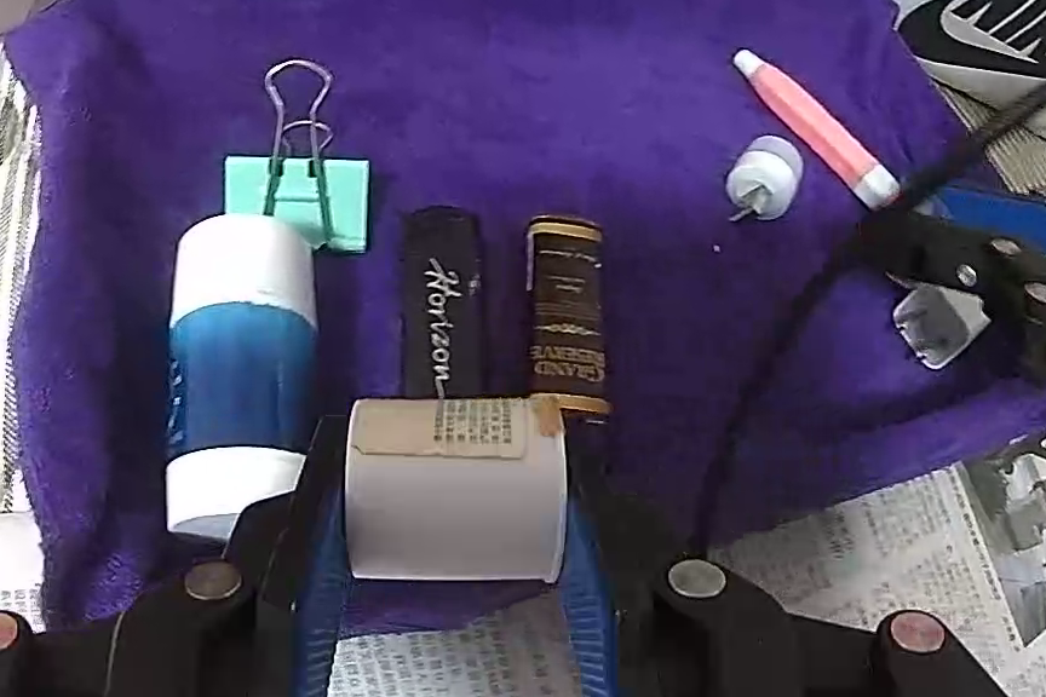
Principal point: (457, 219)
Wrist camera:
Operator: From the gripper camera's point of view, where exactly is the white paper-labelled cylinder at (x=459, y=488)? Please answer with x, y, z in centimeters using the axes x right, y up, z forward.
Robot: 0.1, -3.3, 9.9
